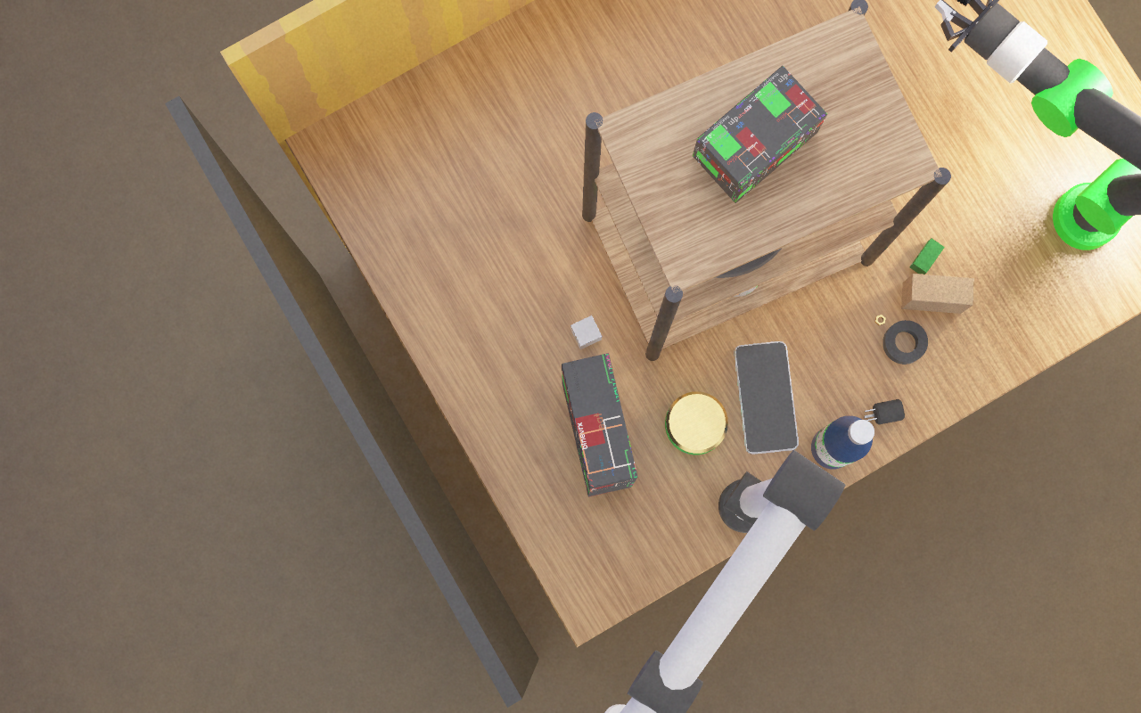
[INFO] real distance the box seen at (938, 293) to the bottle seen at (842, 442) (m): 0.3
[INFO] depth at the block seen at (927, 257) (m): 2.3
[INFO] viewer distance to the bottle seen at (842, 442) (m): 2.1
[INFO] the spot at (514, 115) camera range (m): 2.3
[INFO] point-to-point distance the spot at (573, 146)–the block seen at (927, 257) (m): 0.5
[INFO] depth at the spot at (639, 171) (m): 1.8
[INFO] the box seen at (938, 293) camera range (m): 2.2
